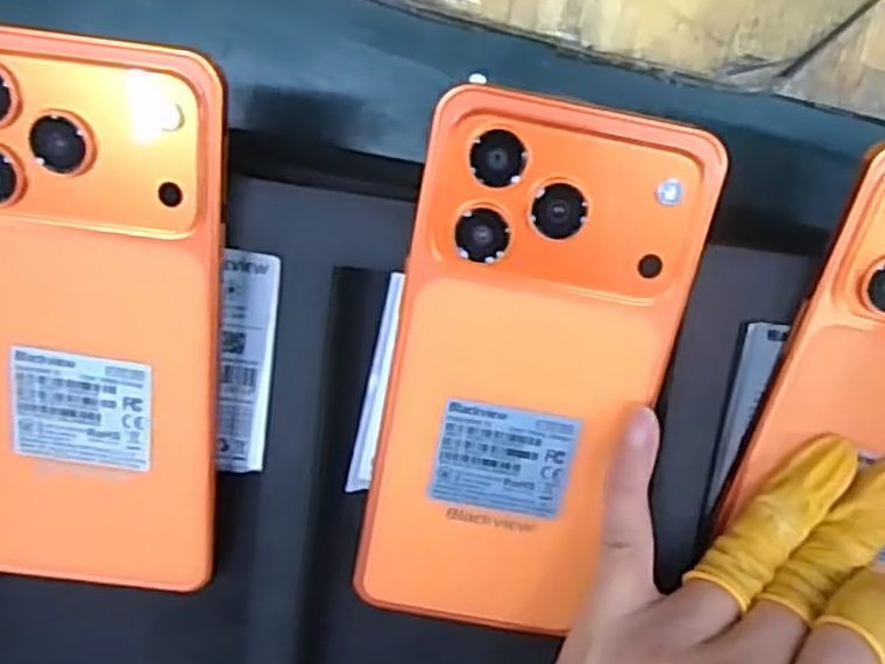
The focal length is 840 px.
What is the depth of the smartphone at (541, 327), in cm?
23.9
